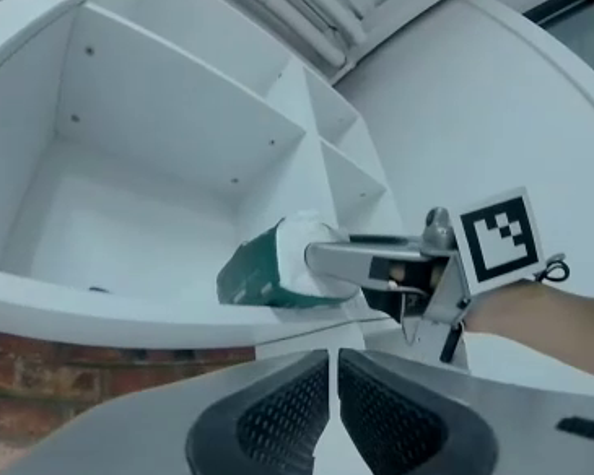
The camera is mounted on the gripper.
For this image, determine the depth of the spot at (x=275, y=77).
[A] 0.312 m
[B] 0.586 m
B
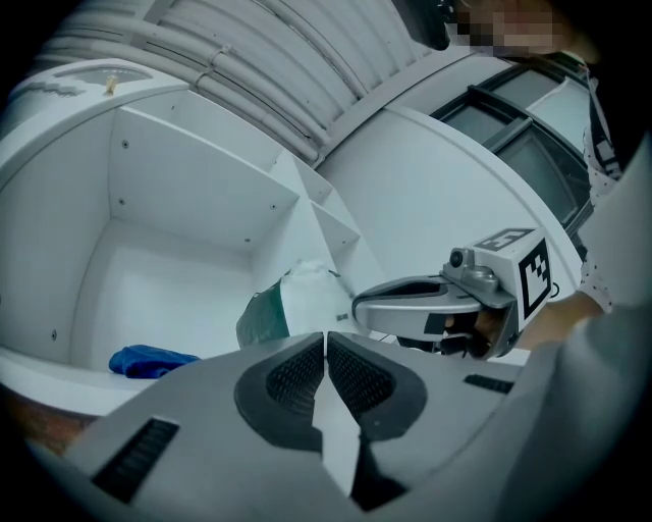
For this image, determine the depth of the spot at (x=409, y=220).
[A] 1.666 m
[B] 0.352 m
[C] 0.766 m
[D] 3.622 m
C
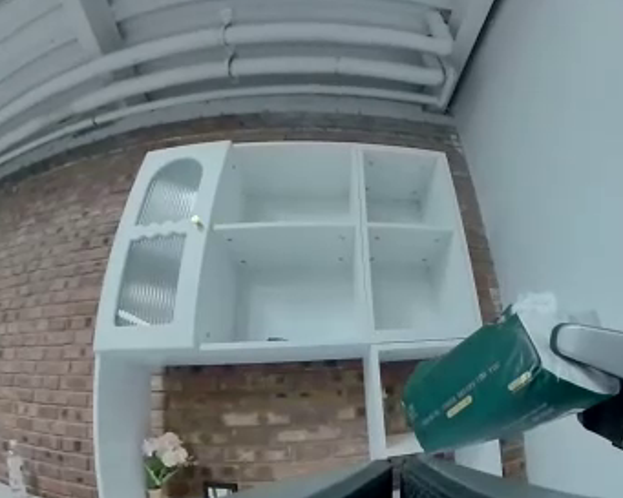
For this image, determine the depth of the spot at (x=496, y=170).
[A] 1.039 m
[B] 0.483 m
A
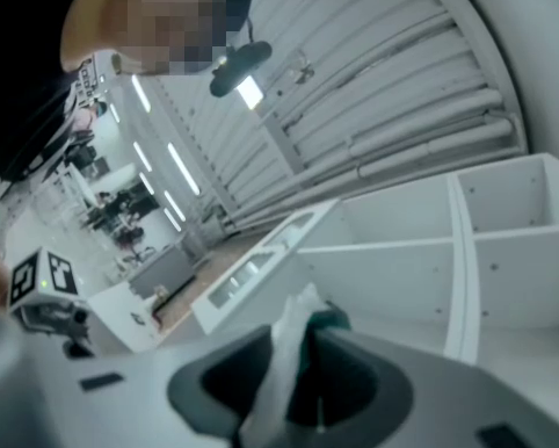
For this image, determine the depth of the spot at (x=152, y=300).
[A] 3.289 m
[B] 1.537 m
B
